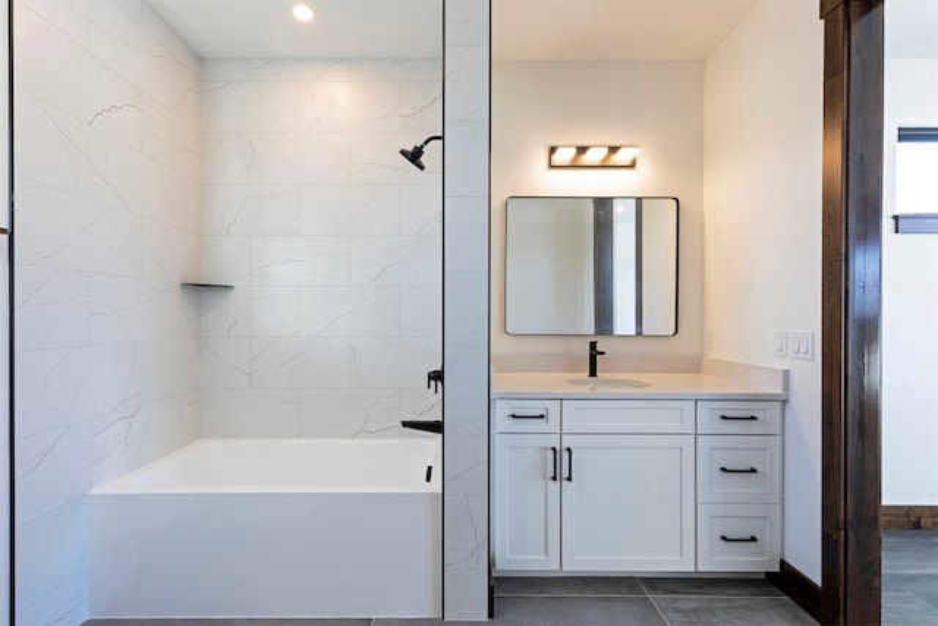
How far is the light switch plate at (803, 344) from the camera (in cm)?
207.3
